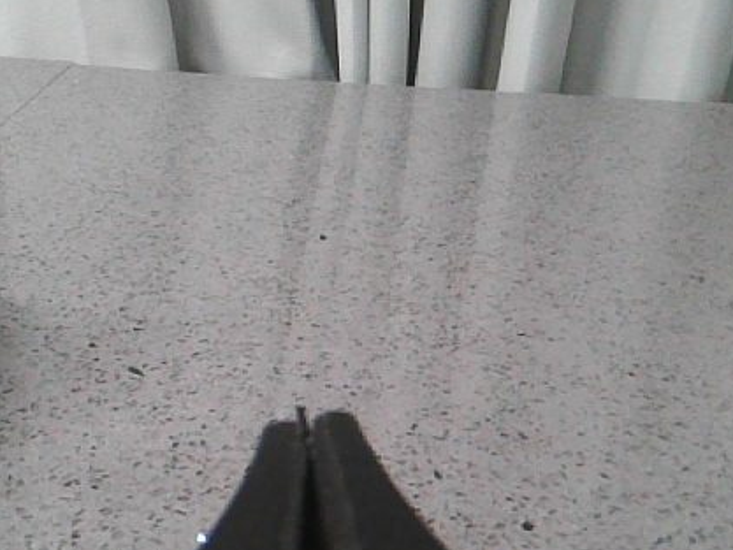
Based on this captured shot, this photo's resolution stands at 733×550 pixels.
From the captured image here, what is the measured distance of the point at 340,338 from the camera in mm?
297

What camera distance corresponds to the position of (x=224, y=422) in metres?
0.251

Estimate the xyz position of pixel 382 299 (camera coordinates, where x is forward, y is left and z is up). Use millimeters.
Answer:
(324, -6, -9)

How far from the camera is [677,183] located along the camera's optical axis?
0.457 m

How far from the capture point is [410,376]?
281mm

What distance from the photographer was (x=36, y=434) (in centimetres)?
23.8

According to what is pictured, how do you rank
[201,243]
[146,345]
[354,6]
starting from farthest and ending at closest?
1. [354,6]
2. [201,243]
3. [146,345]

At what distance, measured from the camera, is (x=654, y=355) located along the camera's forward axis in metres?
0.305

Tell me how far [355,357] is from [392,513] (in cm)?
20.0

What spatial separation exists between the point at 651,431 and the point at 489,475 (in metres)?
0.057

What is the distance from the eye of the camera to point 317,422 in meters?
0.112

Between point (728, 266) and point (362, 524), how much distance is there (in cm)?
32.6

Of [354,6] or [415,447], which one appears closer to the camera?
[415,447]

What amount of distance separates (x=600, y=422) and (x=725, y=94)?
450mm

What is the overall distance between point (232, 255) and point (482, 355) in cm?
11.2

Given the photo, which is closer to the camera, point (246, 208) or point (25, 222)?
point (25, 222)

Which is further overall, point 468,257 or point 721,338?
point 468,257

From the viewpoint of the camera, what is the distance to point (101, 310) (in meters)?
0.300

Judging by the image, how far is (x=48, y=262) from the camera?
329 millimetres

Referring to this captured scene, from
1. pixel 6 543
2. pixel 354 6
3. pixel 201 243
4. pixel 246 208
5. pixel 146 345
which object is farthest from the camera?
pixel 354 6

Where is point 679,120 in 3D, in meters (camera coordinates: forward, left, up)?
(0.553, -0.195, 0.097)

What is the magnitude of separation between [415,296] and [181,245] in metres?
0.099

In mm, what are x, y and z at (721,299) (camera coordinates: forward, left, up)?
(344, -137, -9)
